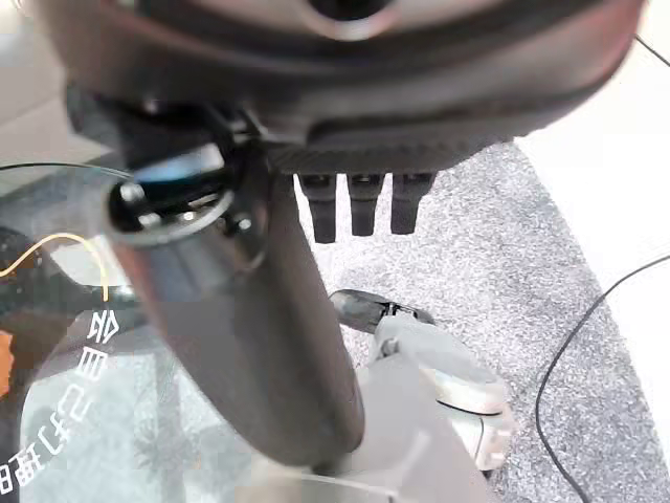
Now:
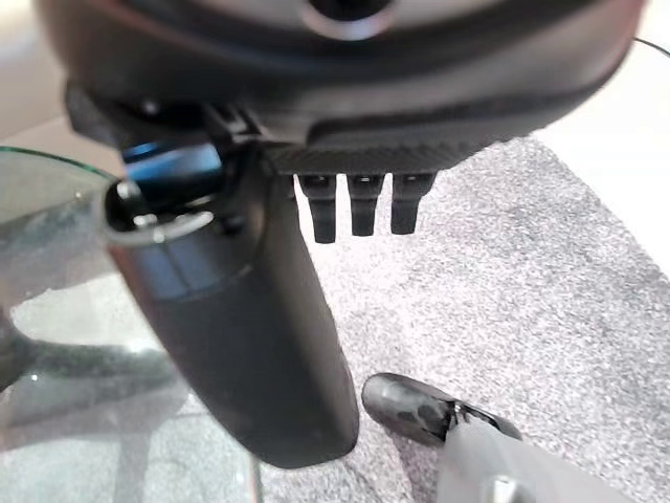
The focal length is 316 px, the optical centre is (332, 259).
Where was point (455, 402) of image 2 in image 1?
[390, 304]
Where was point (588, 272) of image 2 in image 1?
[496, 201]
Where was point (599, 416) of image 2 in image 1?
[490, 305]
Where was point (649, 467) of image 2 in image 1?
[521, 336]
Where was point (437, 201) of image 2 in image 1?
hidden
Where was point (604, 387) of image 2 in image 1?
[496, 285]
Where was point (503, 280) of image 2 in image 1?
[432, 212]
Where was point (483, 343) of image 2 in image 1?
[415, 261]
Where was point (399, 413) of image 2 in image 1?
[354, 315]
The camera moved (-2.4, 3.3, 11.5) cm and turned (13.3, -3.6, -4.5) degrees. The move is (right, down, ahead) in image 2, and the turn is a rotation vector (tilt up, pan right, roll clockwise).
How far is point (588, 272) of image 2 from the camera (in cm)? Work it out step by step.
Match in image 1: (496, 201)
Lens distortion: small
Without the rotation = (496, 201) rotated by (-13.3, 3.6, 4.5) degrees = (521, 288)
Disparity in x = 521 - 588 = -67 px
Pixels from centre = 521 - 332 = 189 px
Depth = (focal length · move right - pixels from centre · move ahead) / disparity = (316 · (-2.4) - 189 · 11.5) / (-67) = (-758.4 - 2173.5) / (-67) = -2931.9 / (-67) = 43.8 cm
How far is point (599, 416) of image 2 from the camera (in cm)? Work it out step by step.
Match in image 1: (490, 305)
Lens distortion: small
Without the rotation = (490, 305) rotated by (-13.3, 3.6, 4.5) degrees = (520, 402)
Disparity in x = 520 - 599 = -79 px
Pixels from centre = 520 - 332 = 188 px
Depth = (focal length · move right - pixels from centre · move ahead) / disparity = (316 · (-2.4) - 188 · 11.5) / (-79) = (-758.4 - 2162) / (-79) = -2920.4 / (-79) = 37.0 cm
